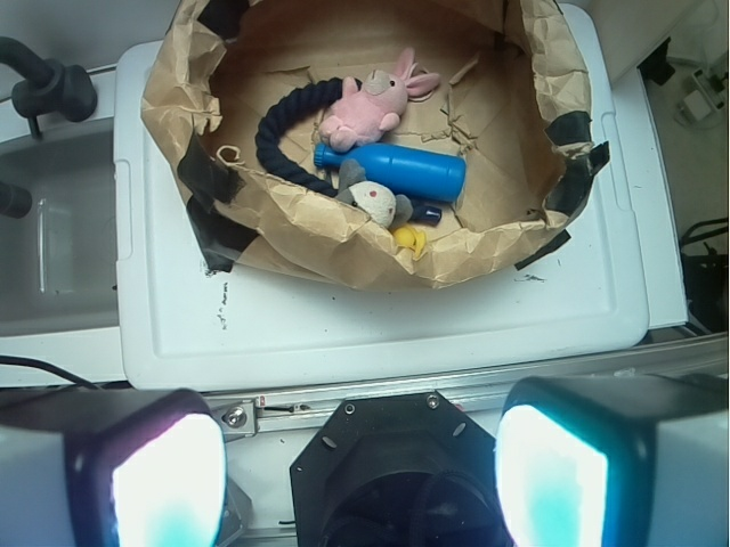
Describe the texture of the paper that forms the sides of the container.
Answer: The brown paper is crumpled and wrinkled, with many creases along its rim.
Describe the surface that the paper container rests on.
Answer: It rests on a flat white board with rounded corners, next to a gray sink.
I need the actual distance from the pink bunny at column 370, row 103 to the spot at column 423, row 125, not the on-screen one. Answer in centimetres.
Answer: 4.8
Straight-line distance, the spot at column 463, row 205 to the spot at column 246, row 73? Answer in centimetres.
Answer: 20.2
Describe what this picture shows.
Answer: An open brown paper bag patched with black tape sits on a white board beside a sink, holding a pink bunny plush, a blue bottle, a dark rope, a gray and white plush and a small yellow object, with parts of a gripper at the bottom of the view.
